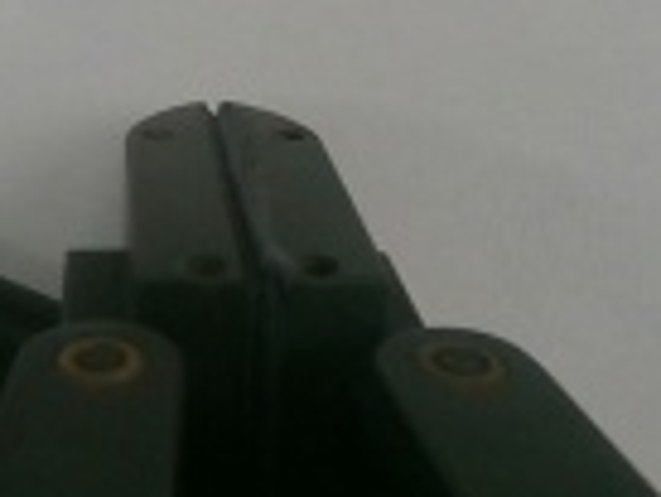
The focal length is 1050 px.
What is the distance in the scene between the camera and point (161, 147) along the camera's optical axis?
9.5 cm

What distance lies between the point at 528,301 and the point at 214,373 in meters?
0.05

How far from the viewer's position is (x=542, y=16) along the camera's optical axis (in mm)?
121

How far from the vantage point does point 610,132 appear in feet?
0.40

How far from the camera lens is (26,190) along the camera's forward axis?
0.361 ft

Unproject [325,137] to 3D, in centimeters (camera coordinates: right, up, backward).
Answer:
(-0.1, 1.2, -11.6)

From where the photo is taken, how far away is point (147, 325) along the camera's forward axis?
0.08m

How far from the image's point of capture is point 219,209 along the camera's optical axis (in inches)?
3.30

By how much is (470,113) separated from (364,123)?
12 mm

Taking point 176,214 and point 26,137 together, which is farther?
point 26,137

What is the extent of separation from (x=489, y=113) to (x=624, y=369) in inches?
1.19

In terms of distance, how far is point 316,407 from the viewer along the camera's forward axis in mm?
80

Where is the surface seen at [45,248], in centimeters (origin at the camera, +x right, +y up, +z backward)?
(-3.1, 0.0, -11.0)

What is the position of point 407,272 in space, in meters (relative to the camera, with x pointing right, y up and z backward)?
(0.008, -0.002, -0.117)

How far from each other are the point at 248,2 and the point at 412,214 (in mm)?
29

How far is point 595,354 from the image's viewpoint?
0.393 ft

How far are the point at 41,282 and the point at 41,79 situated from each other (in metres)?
0.02

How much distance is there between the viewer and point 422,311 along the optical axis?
0.384 ft
